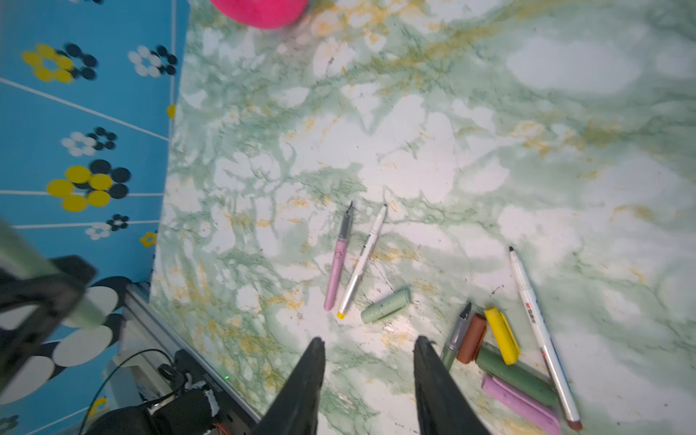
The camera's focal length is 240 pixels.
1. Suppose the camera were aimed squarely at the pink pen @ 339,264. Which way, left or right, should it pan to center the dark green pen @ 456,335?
right
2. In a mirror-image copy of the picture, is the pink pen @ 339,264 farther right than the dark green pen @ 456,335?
yes
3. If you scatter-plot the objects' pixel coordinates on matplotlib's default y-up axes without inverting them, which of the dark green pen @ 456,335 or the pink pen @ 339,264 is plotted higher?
the dark green pen
